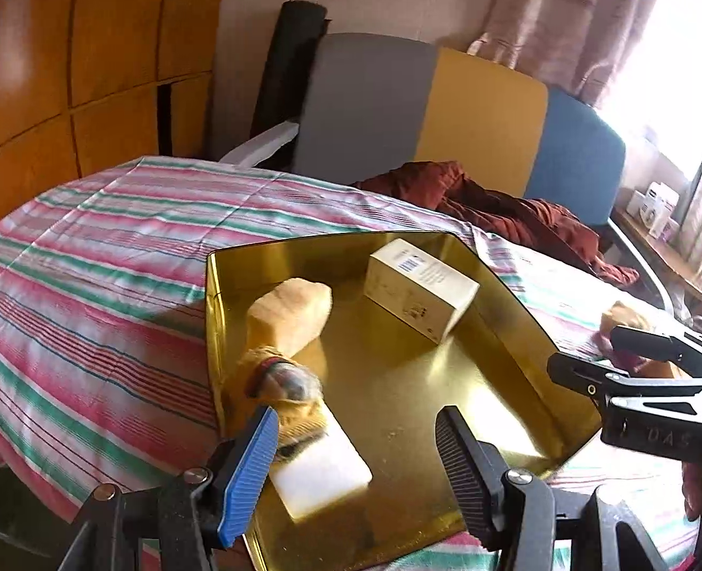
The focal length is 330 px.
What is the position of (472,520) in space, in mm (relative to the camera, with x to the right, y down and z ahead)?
(32, 61, 66)

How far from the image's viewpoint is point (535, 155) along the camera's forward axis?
0.892m

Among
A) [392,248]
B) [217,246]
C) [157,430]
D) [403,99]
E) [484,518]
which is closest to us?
[484,518]

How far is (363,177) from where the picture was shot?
103.8 centimetres

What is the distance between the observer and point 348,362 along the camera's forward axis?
0.906 ft

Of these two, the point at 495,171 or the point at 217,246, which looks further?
the point at 495,171

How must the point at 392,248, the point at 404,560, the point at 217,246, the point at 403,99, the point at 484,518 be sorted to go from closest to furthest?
the point at 484,518, the point at 404,560, the point at 392,248, the point at 217,246, the point at 403,99

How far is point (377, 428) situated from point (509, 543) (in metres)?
0.189

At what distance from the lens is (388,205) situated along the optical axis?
0.520m

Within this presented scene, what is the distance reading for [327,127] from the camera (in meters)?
0.981

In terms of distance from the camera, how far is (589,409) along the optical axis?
20.9 centimetres

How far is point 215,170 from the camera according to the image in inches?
22.46

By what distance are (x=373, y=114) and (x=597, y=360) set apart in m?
0.914

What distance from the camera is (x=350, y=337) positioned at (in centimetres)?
29.8

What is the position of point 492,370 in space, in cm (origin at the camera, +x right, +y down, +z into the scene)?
(13.8, 8.0, 29.0)

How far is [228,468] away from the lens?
7.5 cm

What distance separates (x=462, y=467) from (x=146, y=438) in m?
0.224

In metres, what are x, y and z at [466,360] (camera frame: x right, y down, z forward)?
(0.112, 0.070, 0.296)

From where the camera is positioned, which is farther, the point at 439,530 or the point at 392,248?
the point at 392,248

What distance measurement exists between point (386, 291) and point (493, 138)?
858mm

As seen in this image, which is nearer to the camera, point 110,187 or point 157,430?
point 157,430

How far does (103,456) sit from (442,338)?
0.312 meters

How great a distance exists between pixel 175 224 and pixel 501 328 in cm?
43.9
